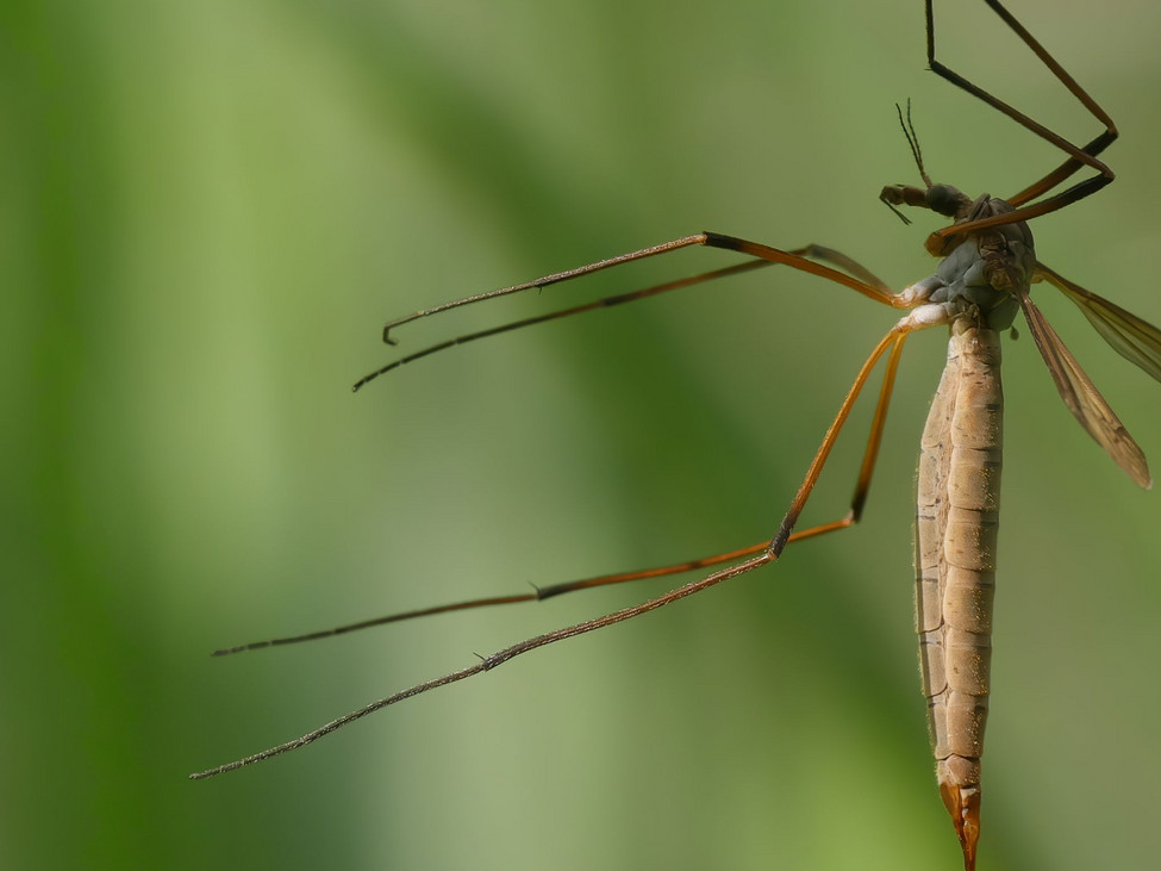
Q: the depth at the crane fly located at (953, 423) in cm? No need to be exact.
A: 6 cm.
